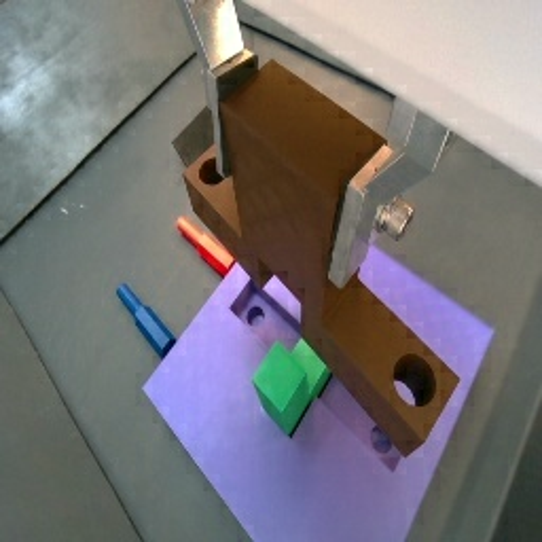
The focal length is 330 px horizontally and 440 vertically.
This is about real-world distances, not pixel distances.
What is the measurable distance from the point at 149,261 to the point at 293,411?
0.28m

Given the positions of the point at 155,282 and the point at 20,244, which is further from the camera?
the point at 20,244

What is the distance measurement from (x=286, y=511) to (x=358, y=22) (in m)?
0.26

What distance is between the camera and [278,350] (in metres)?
0.26

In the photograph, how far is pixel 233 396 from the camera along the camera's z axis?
0.30m

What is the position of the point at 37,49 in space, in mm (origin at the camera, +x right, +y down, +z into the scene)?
(-360, -266, 520)

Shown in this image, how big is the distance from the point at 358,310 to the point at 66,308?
1.329 ft

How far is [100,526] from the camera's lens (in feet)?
0.98

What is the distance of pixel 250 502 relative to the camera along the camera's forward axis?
26.3 cm

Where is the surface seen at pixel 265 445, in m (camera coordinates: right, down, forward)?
(0.001, 0.109, 0.279)

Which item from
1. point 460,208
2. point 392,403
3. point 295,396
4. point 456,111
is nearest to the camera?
point 456,111

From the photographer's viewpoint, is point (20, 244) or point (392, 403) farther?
point (20, 244)

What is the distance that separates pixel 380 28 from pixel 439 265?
0.37 m

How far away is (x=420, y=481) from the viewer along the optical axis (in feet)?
0.83

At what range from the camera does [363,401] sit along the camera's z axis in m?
0.19

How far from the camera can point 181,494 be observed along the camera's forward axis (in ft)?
1.06

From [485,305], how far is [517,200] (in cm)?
12.6

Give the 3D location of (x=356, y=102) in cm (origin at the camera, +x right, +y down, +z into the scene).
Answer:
(14.4, -20.0, 51.5)

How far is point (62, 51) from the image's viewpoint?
1.753ft

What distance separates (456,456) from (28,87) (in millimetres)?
680

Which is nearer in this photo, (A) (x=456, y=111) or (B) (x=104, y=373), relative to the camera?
(A) (x=456, y=111)

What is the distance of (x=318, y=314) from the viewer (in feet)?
0.58

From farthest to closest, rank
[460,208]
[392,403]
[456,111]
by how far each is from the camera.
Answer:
[460,208] → [392,403] → [456,111]
